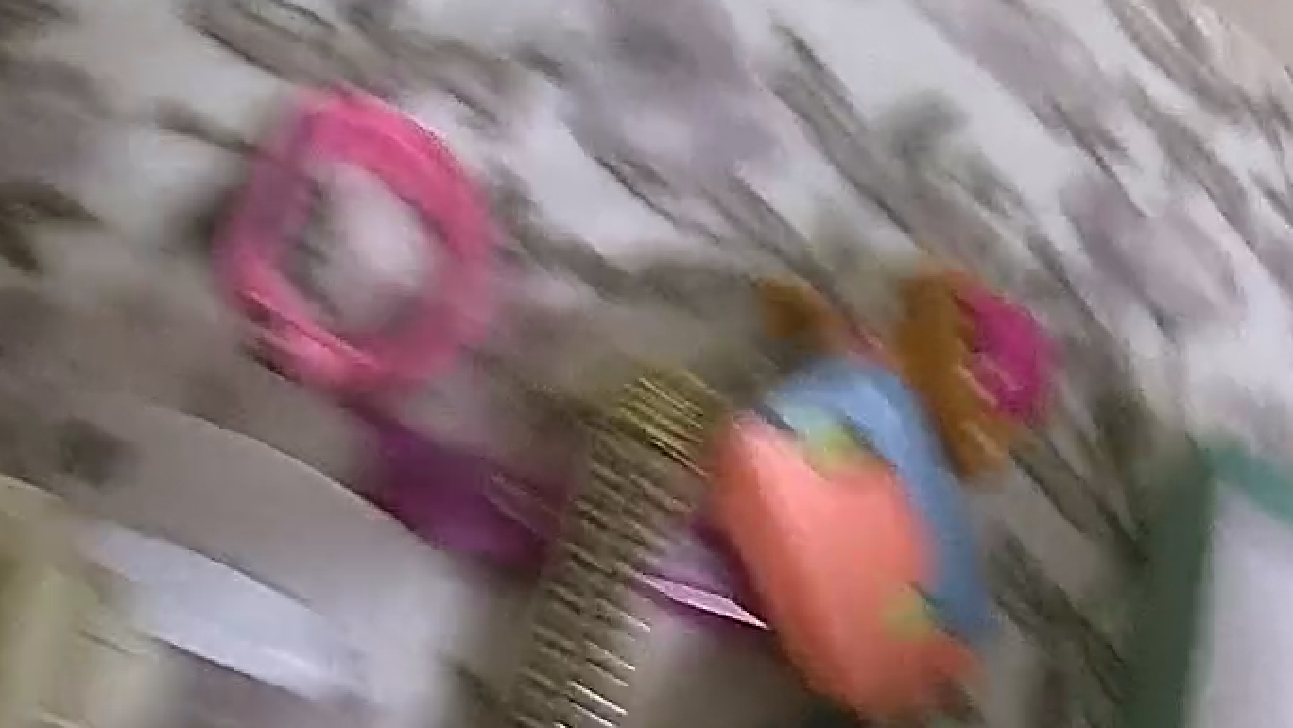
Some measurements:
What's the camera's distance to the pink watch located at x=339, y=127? Maybe 232 mm.
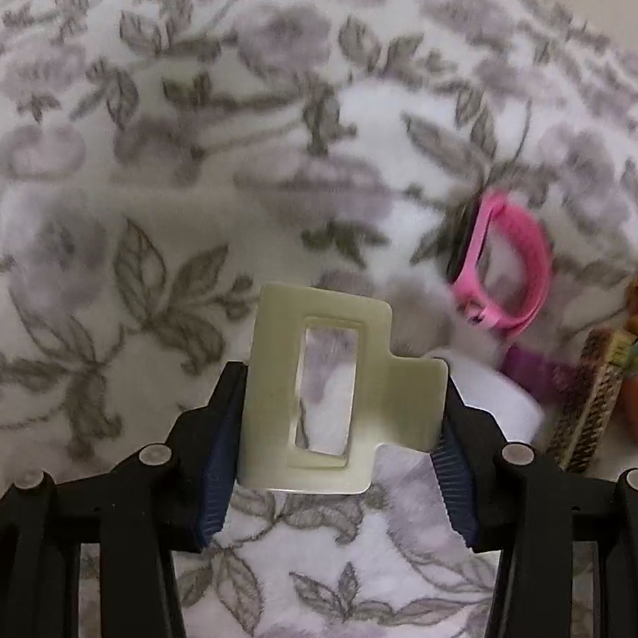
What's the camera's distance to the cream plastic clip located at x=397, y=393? Maybe 105 mm.
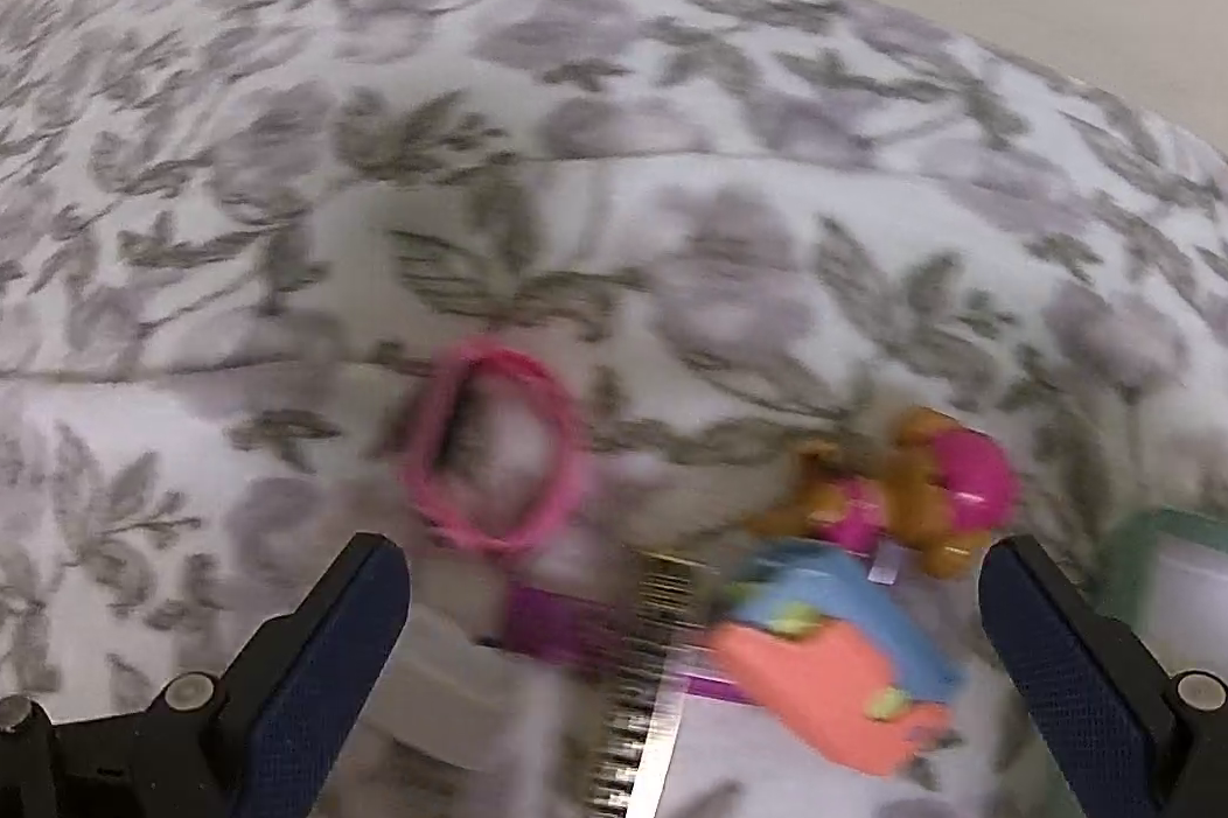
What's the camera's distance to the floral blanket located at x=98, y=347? Maybe 217 mm.
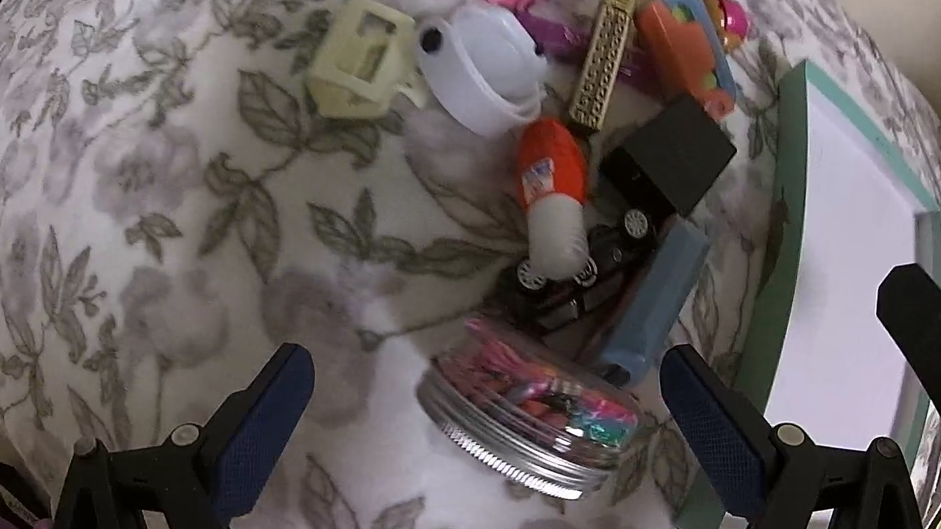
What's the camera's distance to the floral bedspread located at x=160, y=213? Maybe 152 mm.
